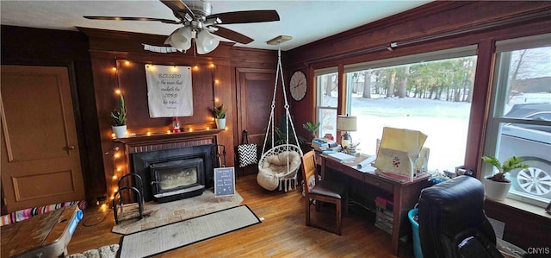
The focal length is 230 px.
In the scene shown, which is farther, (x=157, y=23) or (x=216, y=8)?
(x=157, y=23)

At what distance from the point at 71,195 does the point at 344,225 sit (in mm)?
3840

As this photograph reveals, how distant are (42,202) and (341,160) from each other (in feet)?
13.5

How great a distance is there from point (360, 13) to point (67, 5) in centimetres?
292

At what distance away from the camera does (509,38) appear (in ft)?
6.11

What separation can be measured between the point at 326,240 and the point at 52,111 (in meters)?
3.90

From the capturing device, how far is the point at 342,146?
343 centimetres

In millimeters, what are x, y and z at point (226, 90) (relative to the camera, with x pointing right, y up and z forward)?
(-852, 678, 3980)

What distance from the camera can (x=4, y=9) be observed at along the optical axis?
2.25m

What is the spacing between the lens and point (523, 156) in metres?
1.94

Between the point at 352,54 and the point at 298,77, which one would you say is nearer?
the point at 352,54

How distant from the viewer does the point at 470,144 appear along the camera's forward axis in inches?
85.7

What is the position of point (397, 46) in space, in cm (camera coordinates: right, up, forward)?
(141, 96, 264)

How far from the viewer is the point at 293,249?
2.36 m

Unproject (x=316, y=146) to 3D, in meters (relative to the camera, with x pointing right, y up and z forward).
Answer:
(0.65, -0.28, 3.64)

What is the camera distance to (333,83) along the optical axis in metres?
3.84

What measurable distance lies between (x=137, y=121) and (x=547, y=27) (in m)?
4.43

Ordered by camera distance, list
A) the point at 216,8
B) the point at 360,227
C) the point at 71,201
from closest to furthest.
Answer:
the point at 216,8 → the point at 360,227 → the point at 71,201

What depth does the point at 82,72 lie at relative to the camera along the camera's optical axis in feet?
10.4

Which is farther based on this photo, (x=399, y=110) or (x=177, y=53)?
(x=177, y=53)

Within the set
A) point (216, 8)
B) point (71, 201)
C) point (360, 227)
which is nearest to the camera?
point (216, 8)

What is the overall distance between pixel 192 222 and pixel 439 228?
2.63 meters

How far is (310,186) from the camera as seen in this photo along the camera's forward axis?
10.3 ft
